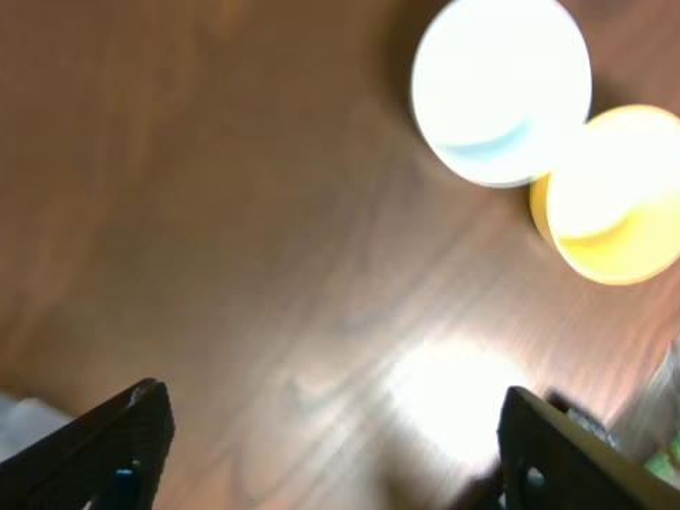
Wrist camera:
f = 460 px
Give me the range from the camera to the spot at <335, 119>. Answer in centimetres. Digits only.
32.4

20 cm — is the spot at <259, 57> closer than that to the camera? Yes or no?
no

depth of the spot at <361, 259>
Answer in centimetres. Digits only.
34.8

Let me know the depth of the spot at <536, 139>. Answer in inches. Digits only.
13.3

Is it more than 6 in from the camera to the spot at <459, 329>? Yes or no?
yes

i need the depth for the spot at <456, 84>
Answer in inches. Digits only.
12.9

